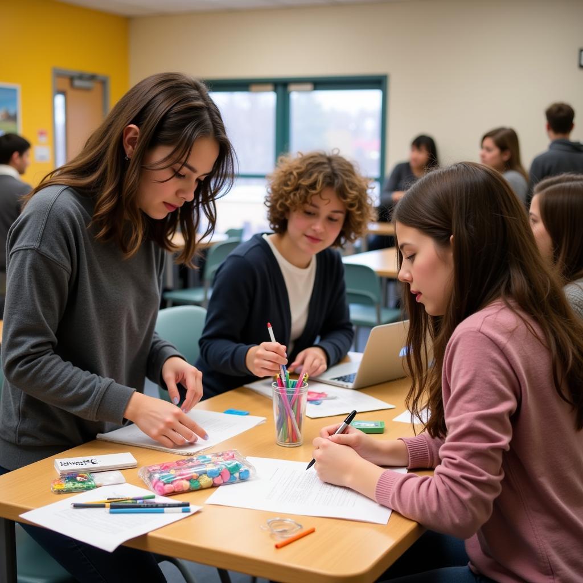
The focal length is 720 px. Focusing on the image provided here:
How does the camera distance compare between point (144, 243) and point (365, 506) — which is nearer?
point (365, 506)

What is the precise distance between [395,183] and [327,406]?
564cm

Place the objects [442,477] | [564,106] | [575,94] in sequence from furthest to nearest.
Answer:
[575,94] → [564,106] → [442,477]

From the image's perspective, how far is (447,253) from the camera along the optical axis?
47.7 inches

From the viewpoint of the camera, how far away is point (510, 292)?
117cm

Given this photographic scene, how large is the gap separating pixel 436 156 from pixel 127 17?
4094 mm

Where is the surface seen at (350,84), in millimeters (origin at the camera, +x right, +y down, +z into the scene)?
(632, -2218, 7672)

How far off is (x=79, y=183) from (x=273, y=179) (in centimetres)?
87

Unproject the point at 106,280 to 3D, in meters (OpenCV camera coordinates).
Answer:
(-0.40, -0.02, 1.54)

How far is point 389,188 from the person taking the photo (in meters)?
7.14

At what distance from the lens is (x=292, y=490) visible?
122cm

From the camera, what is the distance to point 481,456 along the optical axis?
1064 mm

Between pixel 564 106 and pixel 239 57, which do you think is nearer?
pixel 564 106

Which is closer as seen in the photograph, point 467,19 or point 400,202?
point 400,202

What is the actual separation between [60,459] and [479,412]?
0.77 metres

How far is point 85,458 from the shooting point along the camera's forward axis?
1.33 meters

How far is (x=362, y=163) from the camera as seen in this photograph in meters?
7.89

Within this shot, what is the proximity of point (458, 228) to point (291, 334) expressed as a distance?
3.49 ft

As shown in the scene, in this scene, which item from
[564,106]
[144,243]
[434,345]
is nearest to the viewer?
[434,345]

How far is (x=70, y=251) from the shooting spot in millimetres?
1441

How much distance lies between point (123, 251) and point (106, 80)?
7.34m

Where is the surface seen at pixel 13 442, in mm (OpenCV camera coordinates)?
(-573, 310, 1474)

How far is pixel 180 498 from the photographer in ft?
3.88
